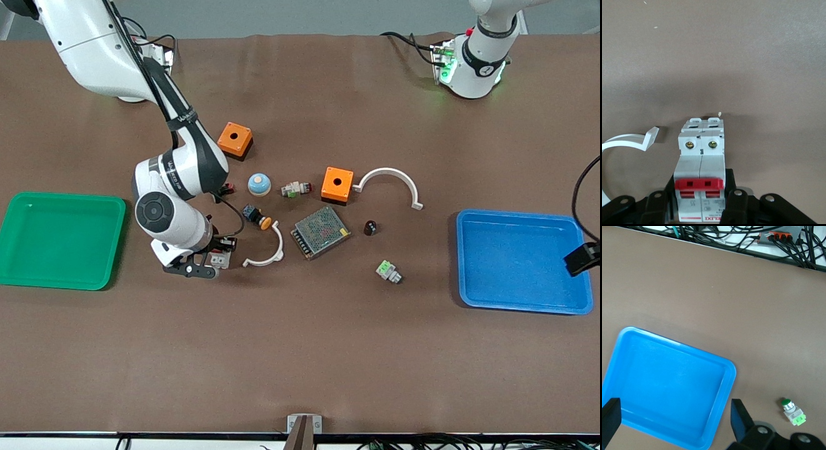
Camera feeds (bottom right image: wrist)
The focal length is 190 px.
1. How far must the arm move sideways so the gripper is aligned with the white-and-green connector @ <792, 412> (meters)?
right by 0.279 meters
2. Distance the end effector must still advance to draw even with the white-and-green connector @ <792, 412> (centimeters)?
approx. 29.9 centimeters
